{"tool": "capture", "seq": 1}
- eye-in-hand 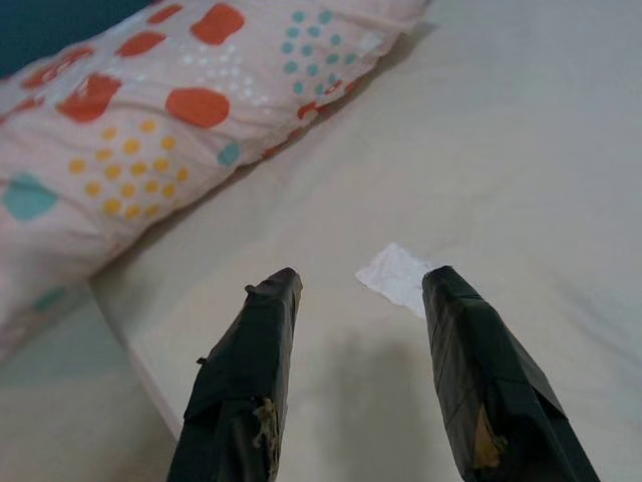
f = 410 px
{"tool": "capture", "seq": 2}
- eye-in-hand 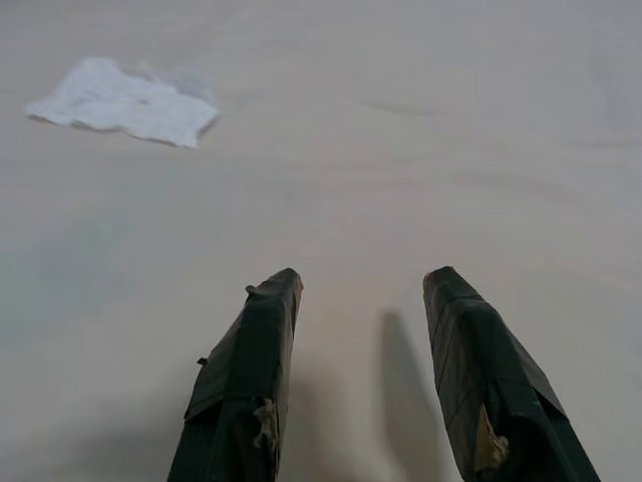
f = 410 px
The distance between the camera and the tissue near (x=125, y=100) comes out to 22.6 cm.
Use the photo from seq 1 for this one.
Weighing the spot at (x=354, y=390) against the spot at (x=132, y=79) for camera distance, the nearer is the spot at (x=354, y=390).
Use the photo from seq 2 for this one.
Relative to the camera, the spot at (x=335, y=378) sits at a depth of 12.4 cm.
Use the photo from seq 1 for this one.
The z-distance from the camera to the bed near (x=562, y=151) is 42.4 cm.
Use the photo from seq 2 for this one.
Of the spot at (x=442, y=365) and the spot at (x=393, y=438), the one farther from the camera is the spot at (x=393, y=438).
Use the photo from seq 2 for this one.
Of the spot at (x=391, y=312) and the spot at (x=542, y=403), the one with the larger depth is the spot at (x=391, y=312).
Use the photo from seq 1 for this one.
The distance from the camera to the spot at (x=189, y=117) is 41.1 cm.
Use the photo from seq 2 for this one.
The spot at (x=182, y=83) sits 23.9 cm from the camera.
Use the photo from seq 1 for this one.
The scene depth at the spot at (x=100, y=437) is 79.1 cm.
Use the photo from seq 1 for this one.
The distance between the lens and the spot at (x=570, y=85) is 48.2 cm.
